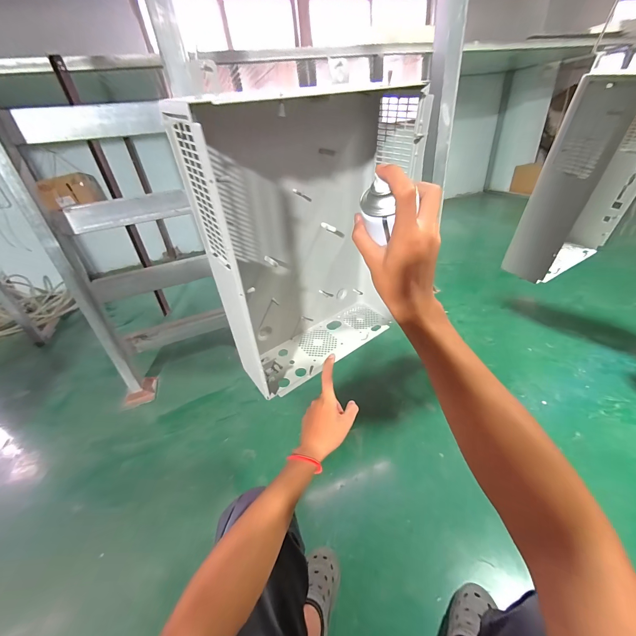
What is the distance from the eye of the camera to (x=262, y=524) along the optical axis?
1.234ft

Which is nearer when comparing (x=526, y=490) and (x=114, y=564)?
(x=526, y=490)

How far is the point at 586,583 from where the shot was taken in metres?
0.208

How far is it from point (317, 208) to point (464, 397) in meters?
0.369

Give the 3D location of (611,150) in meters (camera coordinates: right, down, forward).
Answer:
(0.566, -0.324, 0.552)

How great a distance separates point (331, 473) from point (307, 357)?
0.619 m

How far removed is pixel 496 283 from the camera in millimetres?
2077

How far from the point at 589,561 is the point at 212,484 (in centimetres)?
108.7

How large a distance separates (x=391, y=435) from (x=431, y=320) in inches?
37.44

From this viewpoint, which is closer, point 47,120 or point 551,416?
point 47,120

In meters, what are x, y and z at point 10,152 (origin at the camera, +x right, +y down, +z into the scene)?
(-1.015, -0.546, 0.944)

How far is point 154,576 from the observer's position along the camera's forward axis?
84.5 cm

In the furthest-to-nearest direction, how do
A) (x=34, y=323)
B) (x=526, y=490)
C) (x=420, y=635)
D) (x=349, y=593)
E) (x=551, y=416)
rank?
(x=34, y=323)
(x=551, y=416)
(x=349, y=593)
(x=420, y=635)
(x=526, y=490)

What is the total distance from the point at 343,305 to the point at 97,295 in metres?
1.138

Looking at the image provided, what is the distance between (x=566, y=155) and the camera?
0.607 metres

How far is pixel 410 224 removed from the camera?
29.3 cm

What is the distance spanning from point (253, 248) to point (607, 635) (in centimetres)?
51.4

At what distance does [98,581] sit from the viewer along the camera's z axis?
838 mm

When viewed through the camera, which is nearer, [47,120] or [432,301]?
[432,301]

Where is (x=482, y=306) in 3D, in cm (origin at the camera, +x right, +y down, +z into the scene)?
(100.0, -7.1, 173.7)

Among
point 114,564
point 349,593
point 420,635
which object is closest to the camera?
point 420,635

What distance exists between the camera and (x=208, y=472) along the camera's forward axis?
1070 millimetres

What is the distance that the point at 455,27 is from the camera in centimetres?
130.6
